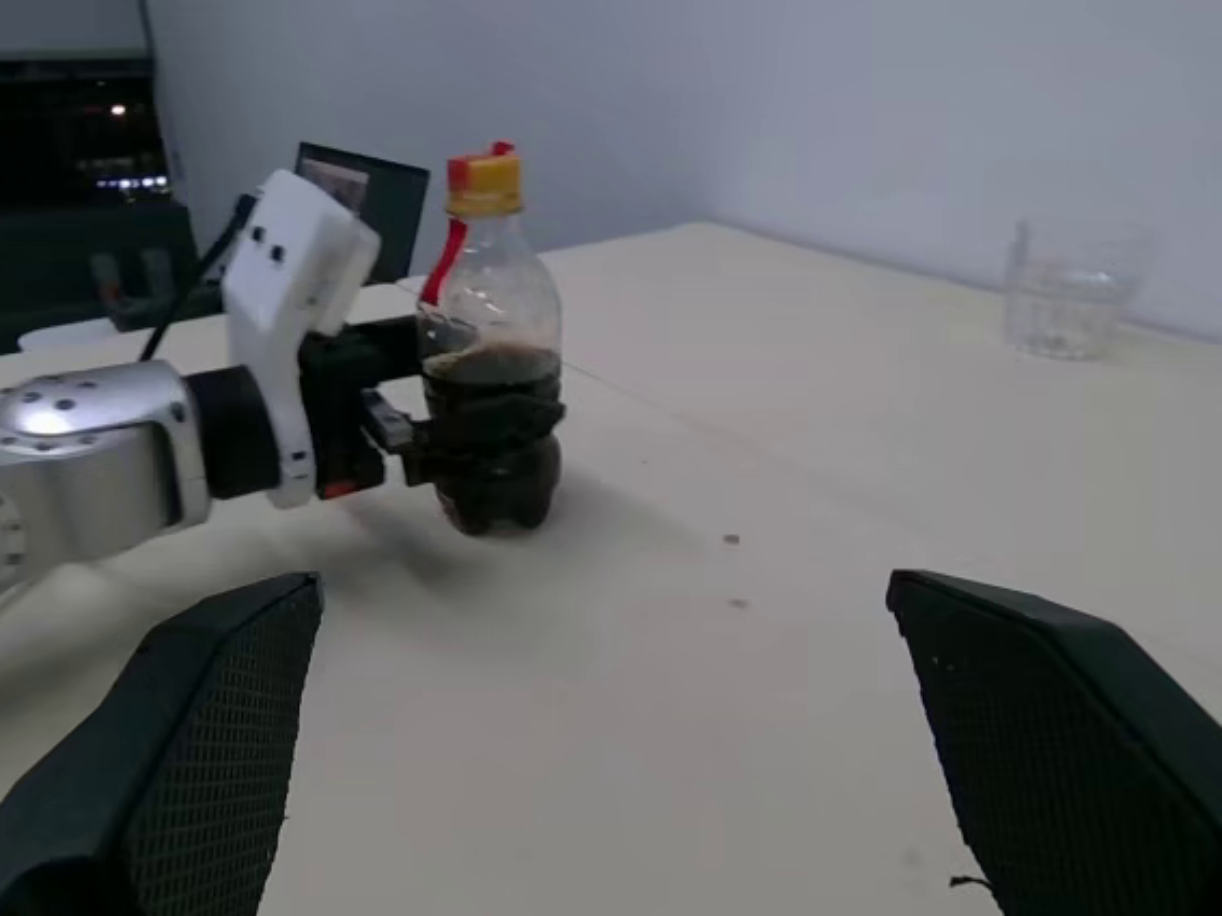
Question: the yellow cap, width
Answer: 2.8 cm

